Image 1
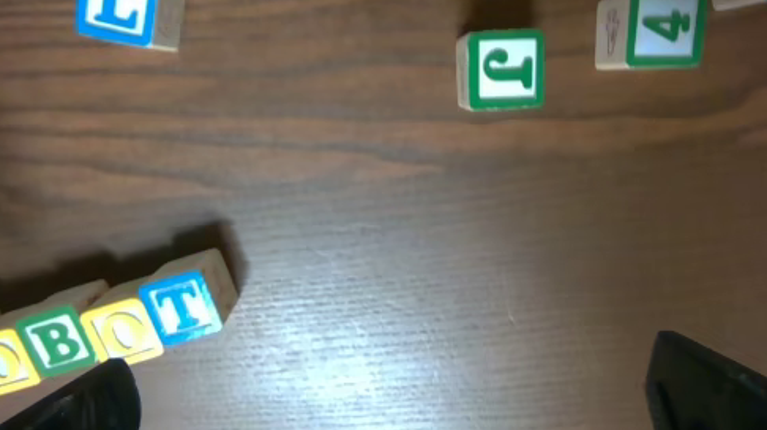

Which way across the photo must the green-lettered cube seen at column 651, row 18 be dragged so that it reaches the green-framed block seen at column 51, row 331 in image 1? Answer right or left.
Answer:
Left.
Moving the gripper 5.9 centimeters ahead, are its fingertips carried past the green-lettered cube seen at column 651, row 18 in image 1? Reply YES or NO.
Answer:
NO.
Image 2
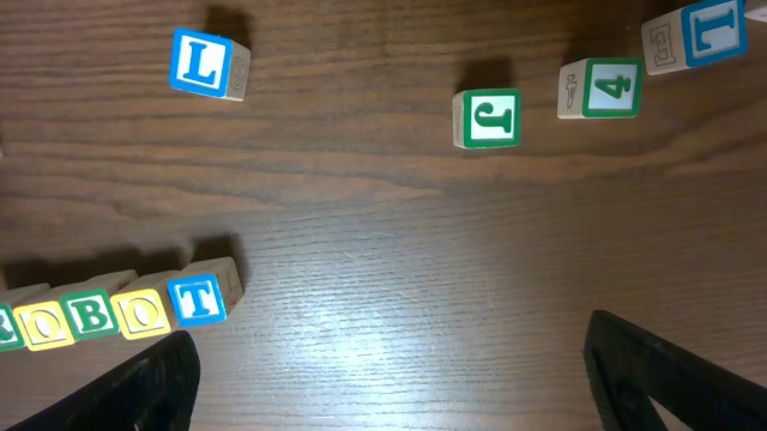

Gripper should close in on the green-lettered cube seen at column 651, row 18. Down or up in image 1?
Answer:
Up.
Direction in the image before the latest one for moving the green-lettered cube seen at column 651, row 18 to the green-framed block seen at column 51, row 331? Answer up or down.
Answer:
Down.
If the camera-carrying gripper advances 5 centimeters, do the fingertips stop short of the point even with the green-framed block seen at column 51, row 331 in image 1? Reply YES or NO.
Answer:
YES.
